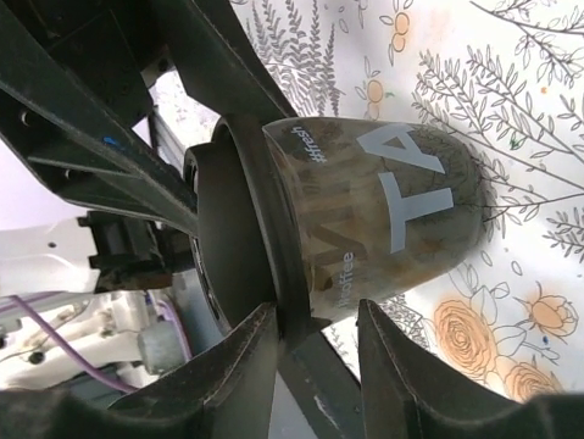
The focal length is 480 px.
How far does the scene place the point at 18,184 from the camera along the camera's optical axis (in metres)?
0.767

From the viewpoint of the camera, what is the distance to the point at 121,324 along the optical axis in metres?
1.500

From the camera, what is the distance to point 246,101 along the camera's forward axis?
0.645ft

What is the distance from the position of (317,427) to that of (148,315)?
3.865 ft

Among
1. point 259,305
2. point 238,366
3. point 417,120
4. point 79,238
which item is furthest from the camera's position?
point 79,238

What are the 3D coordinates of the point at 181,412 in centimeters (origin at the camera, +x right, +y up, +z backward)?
(-1.5, -2.6, -6.3)

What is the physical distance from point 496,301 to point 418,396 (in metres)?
0.140

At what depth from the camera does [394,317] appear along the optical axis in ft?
0.892

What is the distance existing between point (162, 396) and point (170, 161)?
2.358ft

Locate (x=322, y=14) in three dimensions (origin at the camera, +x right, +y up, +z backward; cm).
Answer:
(1.7, 11.4, -27.2)

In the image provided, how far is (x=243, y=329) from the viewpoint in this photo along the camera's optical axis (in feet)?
0.371

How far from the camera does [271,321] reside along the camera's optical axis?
0.408 feet

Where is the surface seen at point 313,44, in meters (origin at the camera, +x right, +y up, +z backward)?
(0.013, 0.102, -0.287)

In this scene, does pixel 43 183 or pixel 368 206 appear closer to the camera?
pixel 368 206

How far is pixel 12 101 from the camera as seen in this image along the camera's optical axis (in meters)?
0.173

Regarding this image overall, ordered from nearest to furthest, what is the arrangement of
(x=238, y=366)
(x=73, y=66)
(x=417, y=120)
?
(x=238, y=366) → (x=73, y=66) → (x=417, y=120)

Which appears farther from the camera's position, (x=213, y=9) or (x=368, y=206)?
(x=213, y=9)

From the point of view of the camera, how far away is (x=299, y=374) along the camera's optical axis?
1.447 feet

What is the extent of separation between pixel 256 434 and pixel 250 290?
54mm

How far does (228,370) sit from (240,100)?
13.5 centimetres

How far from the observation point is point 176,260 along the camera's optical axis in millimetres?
528

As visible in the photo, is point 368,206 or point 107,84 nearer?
point 368,206

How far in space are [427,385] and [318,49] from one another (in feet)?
0.788
